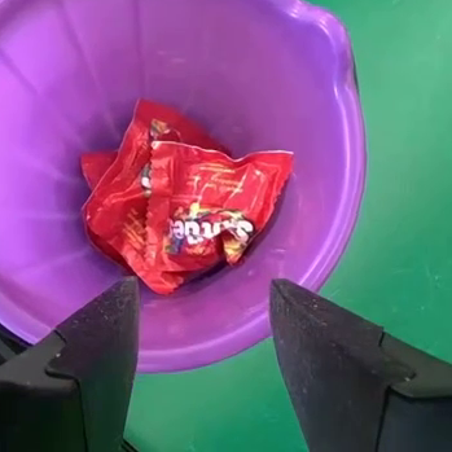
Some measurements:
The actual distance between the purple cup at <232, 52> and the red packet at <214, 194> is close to 69 mm.
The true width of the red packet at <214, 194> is 67 mm.
